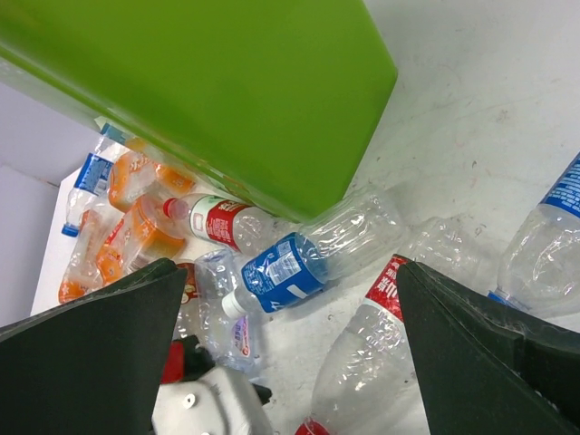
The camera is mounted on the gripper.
Q1. From where the camera is, is the spot at (76, 100) the more distant one compared to the spot at (259, 206)?
A1. No

Q2. Determine whether the spot at (147, 42) or the spot at (195, 229) is closer to the camera.
A2. The spot at (147, 42)

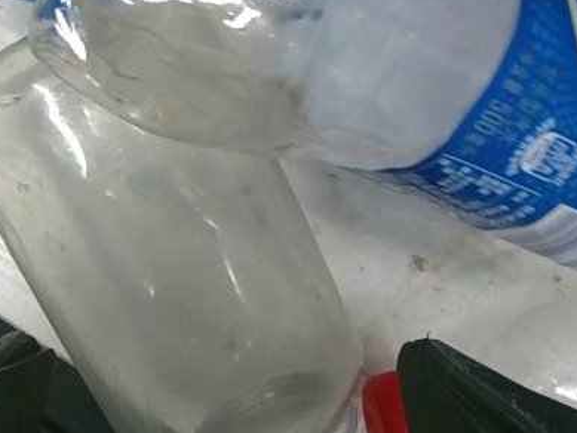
Q3. From where the camera is, is the spot at (487, 329) the more distant one compared to the spot at (513, 232)?
A3. Yes

Q4. Determine whether the spot at (58, 427) or the spot at (534, 46) is closer to the camera.
A4. The spot at (534, 46)

